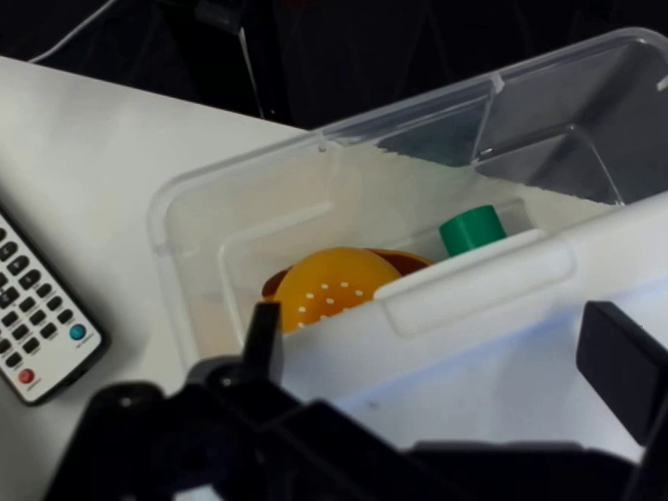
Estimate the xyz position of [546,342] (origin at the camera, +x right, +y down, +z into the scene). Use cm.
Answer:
(6.5, 2.8, 17.2)

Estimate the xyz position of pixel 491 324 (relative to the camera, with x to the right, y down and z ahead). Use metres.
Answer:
(0.048, 0.023, 0.170)

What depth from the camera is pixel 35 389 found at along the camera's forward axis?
256mm

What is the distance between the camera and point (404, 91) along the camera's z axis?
1.03 meters

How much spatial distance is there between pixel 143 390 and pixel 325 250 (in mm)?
158

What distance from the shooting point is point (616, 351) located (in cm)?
14.0

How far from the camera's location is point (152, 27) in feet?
3.62

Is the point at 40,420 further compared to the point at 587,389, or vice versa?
the point at 40,420

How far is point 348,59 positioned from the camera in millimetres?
1042

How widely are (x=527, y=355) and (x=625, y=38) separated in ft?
0.39

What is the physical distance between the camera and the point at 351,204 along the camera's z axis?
23.6 cm

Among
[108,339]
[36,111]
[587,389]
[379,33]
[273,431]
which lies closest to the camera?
[273,431]

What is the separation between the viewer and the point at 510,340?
6.74 inches

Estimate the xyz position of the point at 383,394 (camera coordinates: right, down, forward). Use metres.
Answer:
(0.015, 0.044, 0.169)

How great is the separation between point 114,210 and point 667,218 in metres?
0.25

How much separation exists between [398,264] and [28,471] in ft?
0.67

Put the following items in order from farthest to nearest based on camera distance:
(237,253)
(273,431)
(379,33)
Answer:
(379,33) → (237,253) → (273,431)

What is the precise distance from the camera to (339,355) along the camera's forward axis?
16.7cm

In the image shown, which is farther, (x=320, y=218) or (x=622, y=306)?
(x=320, y=218)

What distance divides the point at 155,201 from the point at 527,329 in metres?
0.12

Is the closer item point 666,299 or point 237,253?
point 666,299

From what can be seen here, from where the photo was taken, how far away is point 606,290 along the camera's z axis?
0.17m

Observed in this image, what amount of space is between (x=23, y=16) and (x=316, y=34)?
0.60 metres
